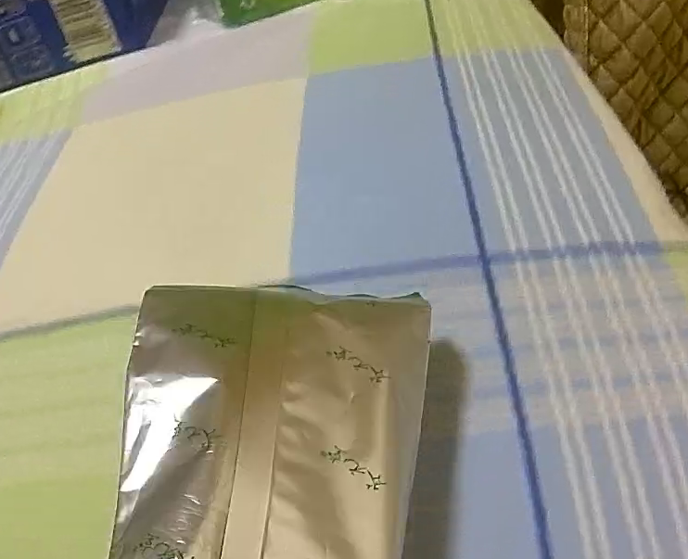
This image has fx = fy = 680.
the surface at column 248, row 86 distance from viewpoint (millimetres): 388
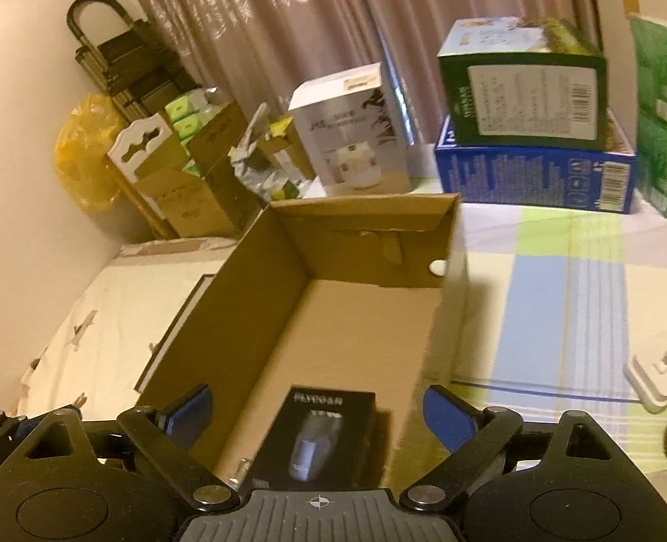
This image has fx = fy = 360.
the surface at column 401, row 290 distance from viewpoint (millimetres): 410
